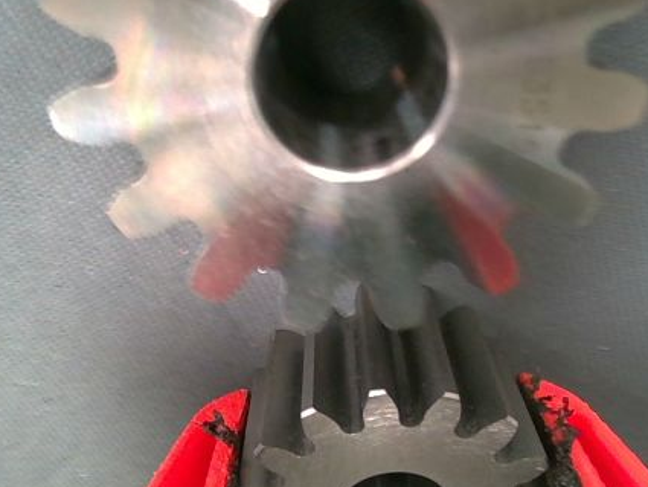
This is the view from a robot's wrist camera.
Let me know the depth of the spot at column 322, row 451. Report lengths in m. About 0.071 meters from the camera.
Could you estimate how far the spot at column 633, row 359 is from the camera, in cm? The depth is 10.0 centimeters.
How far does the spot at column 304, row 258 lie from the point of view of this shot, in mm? Estimated at 76 millimeters.
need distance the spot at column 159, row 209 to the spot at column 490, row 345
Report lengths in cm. About 5.2 centimeters apart.
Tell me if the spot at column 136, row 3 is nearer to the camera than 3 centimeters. nope
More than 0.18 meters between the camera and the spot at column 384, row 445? nope
